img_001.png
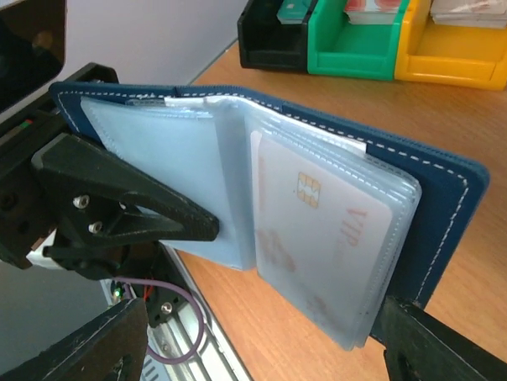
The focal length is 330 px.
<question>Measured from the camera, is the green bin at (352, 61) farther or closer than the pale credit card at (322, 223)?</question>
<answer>farther</answer>
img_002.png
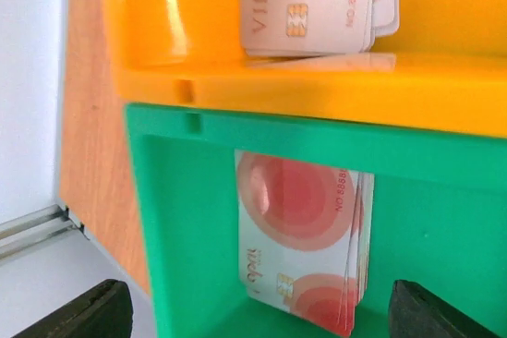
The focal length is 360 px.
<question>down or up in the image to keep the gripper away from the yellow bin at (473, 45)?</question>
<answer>down</answer>
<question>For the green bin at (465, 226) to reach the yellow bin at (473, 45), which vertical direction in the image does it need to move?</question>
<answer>up</answer>
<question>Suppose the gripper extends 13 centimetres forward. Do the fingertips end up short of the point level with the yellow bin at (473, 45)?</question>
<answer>no</answer>
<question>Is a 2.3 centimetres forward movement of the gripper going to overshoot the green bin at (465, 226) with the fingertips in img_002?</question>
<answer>no</answer>
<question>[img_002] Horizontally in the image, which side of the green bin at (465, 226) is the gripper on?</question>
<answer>left</answer>
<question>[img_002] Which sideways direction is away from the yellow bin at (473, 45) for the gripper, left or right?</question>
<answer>left</answer>
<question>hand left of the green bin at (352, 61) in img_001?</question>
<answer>yes</answer>
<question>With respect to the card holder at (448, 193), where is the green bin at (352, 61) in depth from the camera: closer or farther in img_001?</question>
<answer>farther</answer>
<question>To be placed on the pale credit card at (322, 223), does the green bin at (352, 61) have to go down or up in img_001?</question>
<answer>down</answer>
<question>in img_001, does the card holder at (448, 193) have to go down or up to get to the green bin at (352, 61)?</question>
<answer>up</answer>
